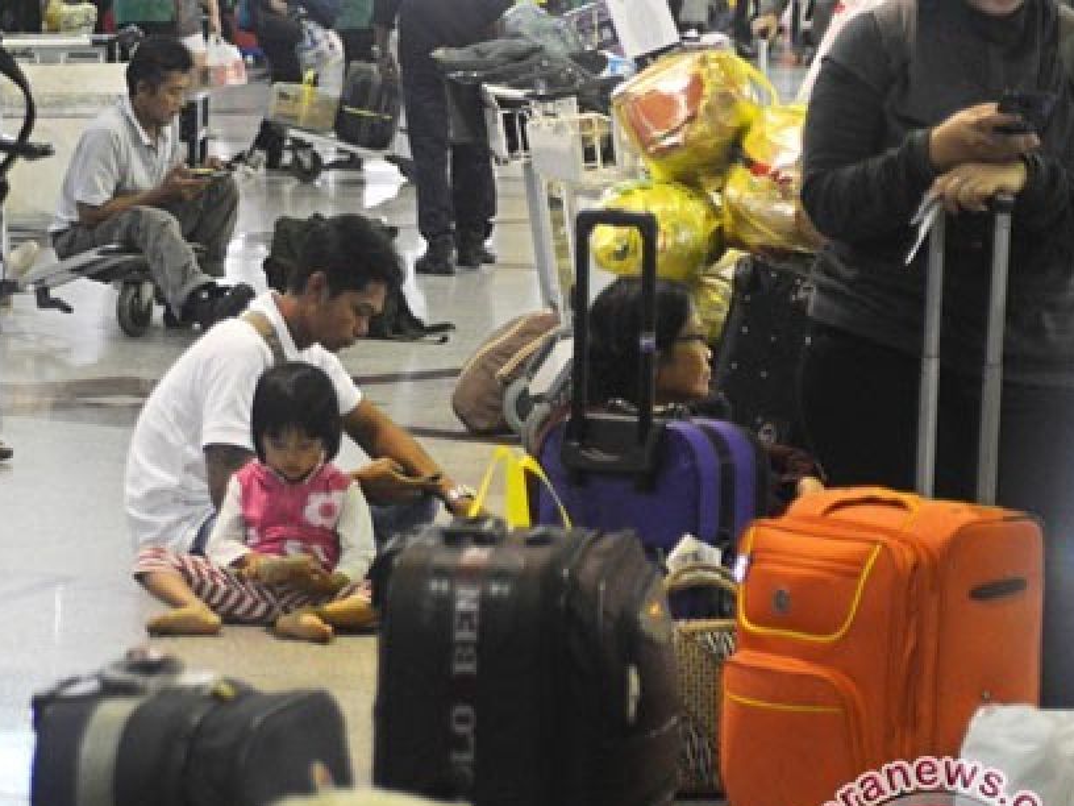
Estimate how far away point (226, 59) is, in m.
34.058
